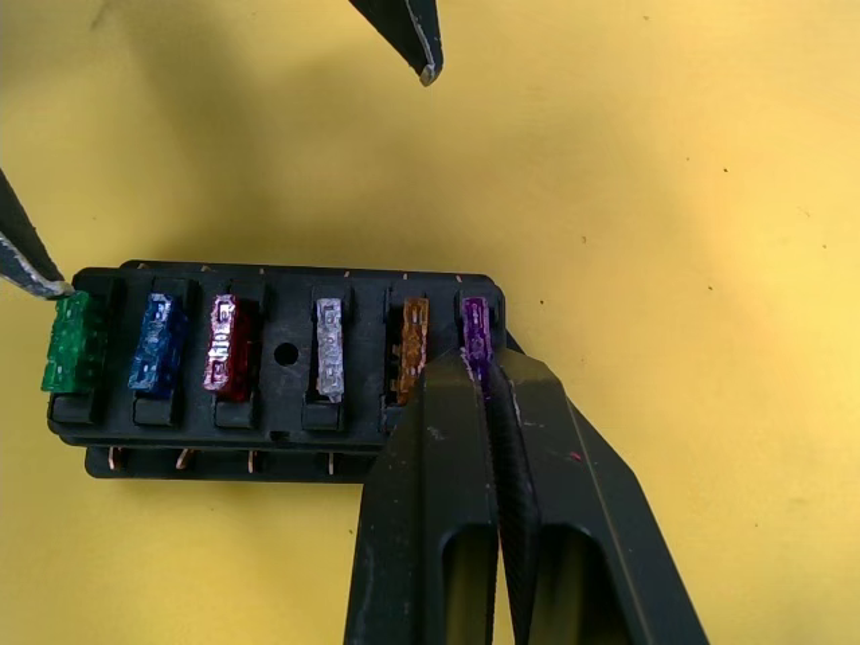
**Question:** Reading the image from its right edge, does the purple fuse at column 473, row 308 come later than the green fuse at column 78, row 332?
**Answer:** no

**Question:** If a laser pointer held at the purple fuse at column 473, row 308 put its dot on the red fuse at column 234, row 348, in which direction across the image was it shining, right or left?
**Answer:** left

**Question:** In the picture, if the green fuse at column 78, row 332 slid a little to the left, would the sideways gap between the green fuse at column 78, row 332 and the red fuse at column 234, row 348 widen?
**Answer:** yes

